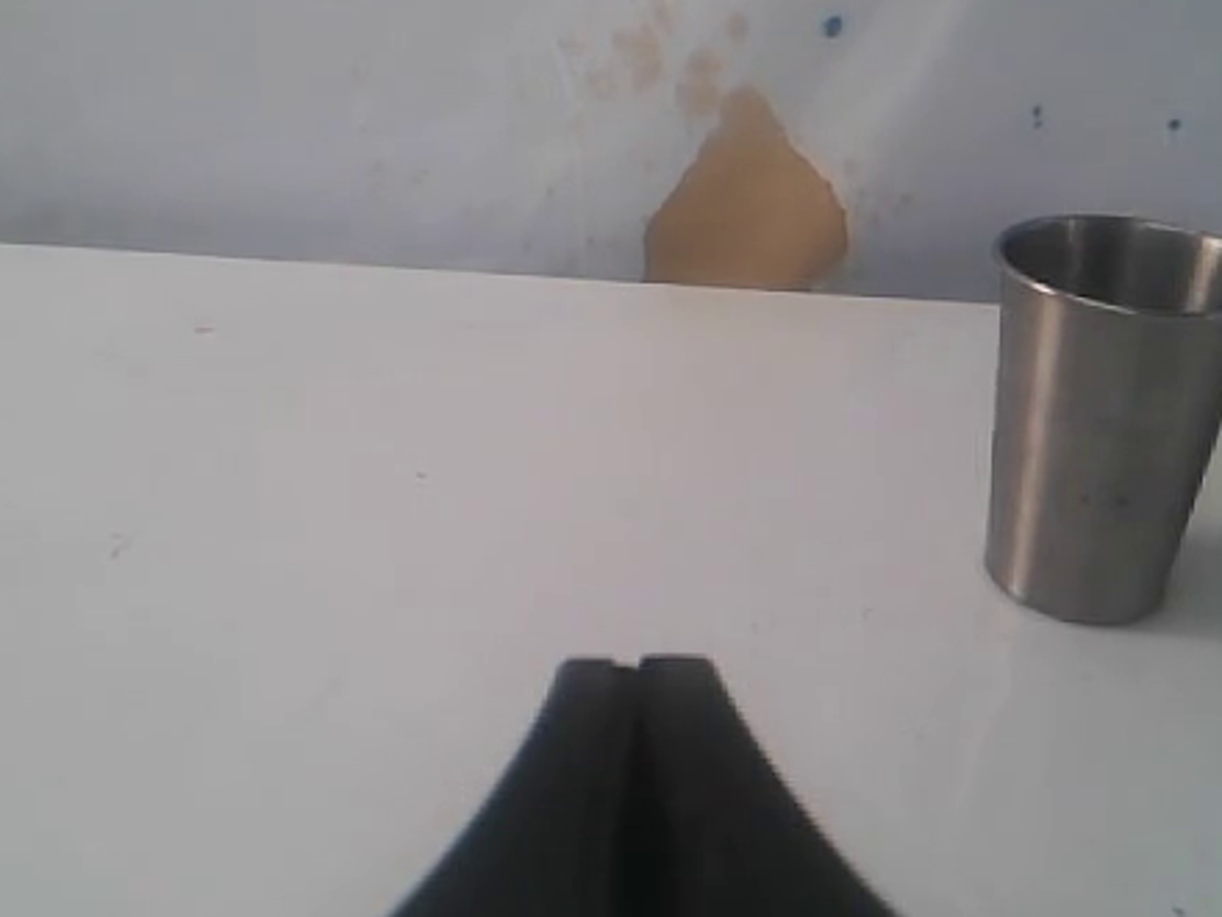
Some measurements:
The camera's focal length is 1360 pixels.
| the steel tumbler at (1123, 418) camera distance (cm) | 43.7 |
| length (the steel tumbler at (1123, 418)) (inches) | 5.7 |
